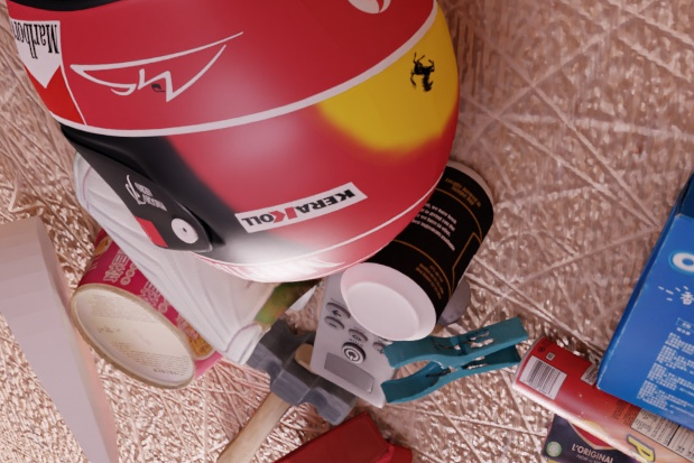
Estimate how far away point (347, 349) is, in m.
0.828
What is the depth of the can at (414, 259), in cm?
73.0
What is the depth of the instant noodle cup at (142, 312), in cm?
99.4
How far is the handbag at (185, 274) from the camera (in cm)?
81.2
